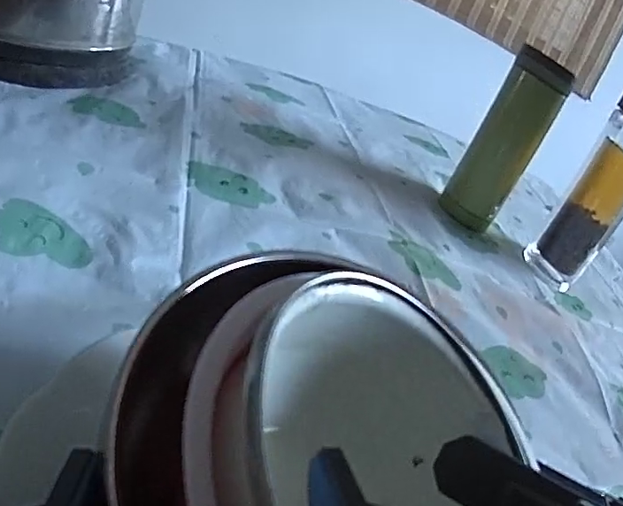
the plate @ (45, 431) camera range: 13 centimeters
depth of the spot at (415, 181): 56 centimeters
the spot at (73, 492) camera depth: 9 centimeters
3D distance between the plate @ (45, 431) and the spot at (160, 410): 5 centimeters
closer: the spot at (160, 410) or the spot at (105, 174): the spot at (160, 410)
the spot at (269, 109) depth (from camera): 55 centimeters
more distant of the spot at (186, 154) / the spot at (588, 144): the spot at (588, 144)
